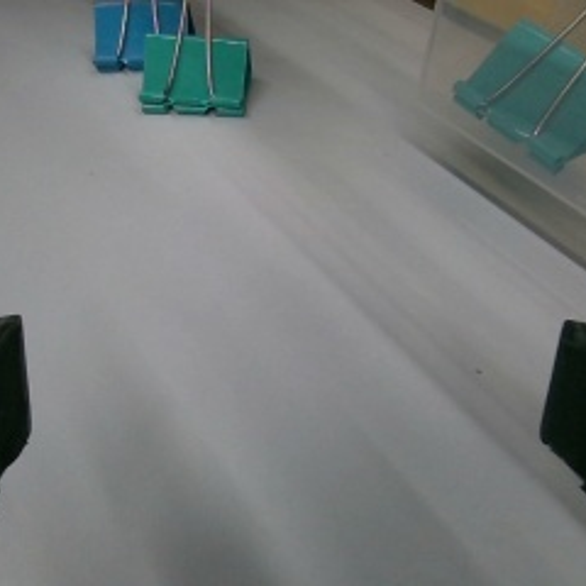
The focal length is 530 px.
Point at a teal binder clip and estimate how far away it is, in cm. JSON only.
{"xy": [198, 74], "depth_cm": 20.5}
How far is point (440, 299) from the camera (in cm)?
15.4
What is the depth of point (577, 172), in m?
0.181
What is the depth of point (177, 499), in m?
0.124
